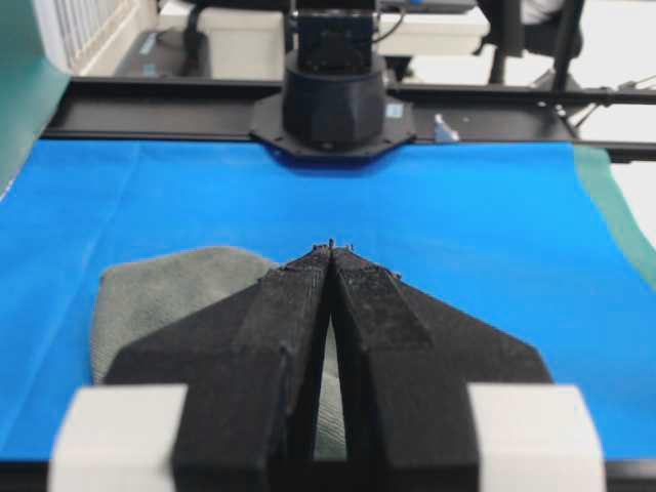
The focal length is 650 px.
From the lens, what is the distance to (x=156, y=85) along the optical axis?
78.5 cm

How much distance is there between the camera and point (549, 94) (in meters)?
0.789

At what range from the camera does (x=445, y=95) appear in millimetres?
793
